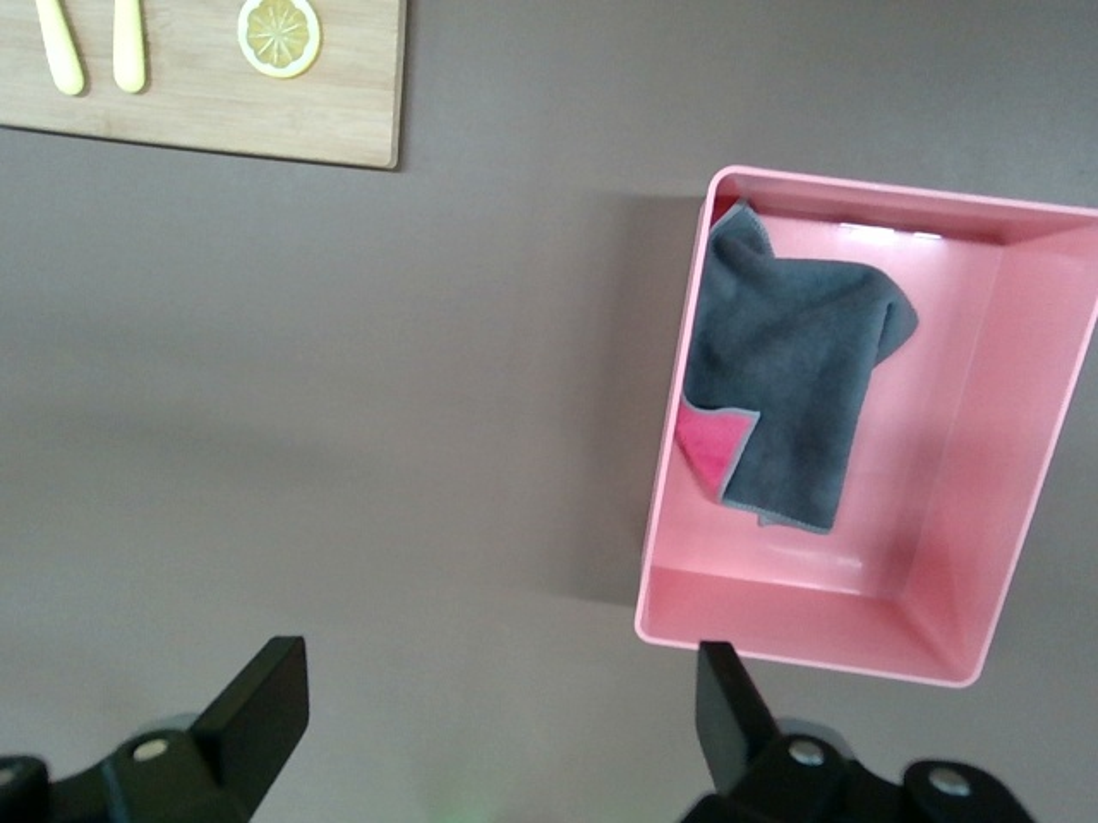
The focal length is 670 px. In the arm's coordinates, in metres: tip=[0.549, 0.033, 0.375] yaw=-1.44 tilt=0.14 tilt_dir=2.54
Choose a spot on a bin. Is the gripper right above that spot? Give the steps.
Bin: pixel (1006, 516)
Spot straight below the gripper: (577, 388)
Gap right in the picture ≈ 0.293 m
Gap up in the picture ≈ -0.075 m
Picture right, in the arm's axes = (cos(yaw), sin(yaw)) = (cos(-1.44), sin(-1.44)) = (0.130, -0.991)
Picture up, in the arm's axes = (-sin(yaw), cos(yaw)) = (0.991, 0.130)
Move = gap right × picture right + gap up × picture up = 0.293 × (0.130, -0.991) + (-0.075) × (0.991, 0.130) = (-0.036, -0.300) m
Target = tip + move = (0.549, 0.033) + (-0.036, -0.300) = (0.513, -0.267) m
Distance to move = √((-0.036)² + (-0.300)²) = 0.302 m
Lined up (within 0.02 m)? 0.302 ≥ 0.02, so no
